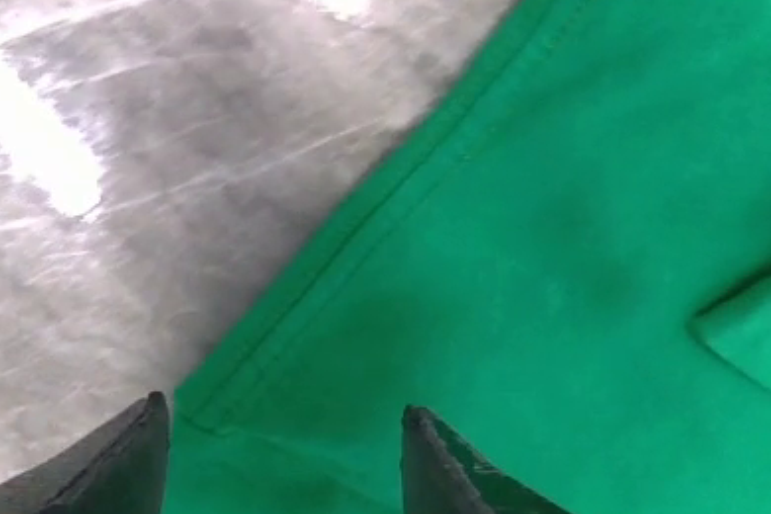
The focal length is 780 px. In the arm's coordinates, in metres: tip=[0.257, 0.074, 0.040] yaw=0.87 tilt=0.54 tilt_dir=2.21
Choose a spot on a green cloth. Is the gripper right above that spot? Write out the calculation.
Green cloth: at (653, 257)
Where the gripper would land: (272, 364)
Gap right in the picture ≈ 0.087 m
Gap up in the picture ≈ 0.024 m
Picture right, in the arm's axes = (cos(yaw), sin(yaw)) = (cos(0.87), sin(0.87)) = (0.645, 0.764)
Picture up, in the arm's axes = (-sin(yaw), cos(yaw)) = (-0.764, 0.645)
Move = gap right × picture right + gap up × picture up = 0.087 × (0.645, 0.764) + 0.024 × (-0.764, 0.645) = (0.038, 0.082) m
Target = tip + move = (0.257, 0.074) + (0.038, 0.082) = (0.295, 0.156) m
Distance to move = √(0.038² + 0.082²) = 0.090 m
Lined up (within 0.02 m)? 0.090 ≥ 0.02, so no
